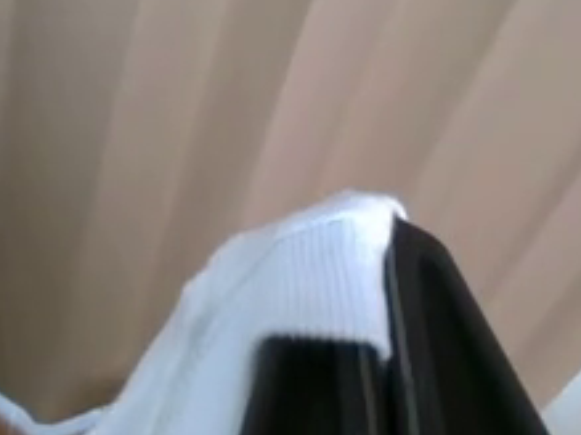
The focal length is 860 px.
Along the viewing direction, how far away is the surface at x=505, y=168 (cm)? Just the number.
100.0
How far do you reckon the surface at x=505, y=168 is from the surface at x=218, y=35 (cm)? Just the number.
36.4
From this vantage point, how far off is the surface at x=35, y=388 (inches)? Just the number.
49.2
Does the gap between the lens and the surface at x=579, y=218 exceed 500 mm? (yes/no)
Yes
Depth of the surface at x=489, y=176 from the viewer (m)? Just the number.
1.005
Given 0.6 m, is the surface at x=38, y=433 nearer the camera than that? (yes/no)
No
